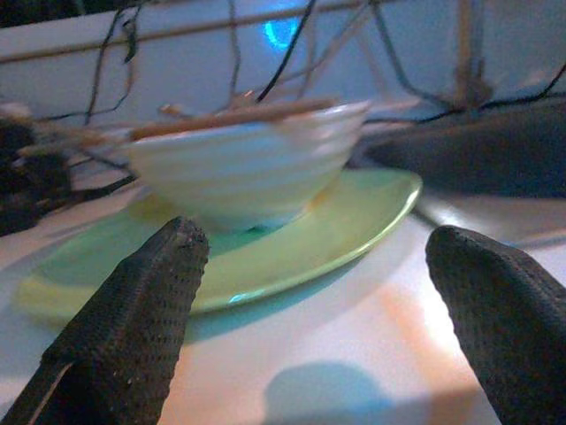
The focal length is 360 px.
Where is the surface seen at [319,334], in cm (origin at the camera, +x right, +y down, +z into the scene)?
(1.2, 4.5, 13.5)

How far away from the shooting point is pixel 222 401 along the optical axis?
115mm

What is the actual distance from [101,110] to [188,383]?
1.796 ft

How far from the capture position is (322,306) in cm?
15.0

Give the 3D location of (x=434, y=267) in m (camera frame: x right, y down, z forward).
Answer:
(0.042, 0.015, 0.103)

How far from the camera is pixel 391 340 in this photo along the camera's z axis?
127 millimetres

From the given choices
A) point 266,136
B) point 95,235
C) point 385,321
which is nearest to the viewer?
point 385,321

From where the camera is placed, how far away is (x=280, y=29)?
53.6 cm

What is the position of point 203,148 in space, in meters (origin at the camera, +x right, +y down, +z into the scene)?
(-0.042, -0.035, 0.183)

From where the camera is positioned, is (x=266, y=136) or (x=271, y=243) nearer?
(x=266, y=136)

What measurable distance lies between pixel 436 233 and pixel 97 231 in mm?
236

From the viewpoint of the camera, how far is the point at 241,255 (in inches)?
7.98

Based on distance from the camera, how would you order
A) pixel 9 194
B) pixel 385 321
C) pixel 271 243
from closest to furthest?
1. pixel 385 321
2. pixel 271 243
3. pixel 9 194

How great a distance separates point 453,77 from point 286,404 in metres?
0.621

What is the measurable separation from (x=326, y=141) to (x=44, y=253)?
0.227 metres

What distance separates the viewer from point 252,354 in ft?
0.429

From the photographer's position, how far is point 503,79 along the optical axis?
0.609 metres

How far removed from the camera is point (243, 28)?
536 mm

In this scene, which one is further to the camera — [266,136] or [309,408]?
[266,136]

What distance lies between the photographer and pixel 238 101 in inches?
22.20

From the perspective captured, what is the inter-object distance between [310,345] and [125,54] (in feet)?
1.816

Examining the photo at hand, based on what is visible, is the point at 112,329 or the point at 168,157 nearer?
the point at 112,329

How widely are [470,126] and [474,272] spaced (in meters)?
0.524
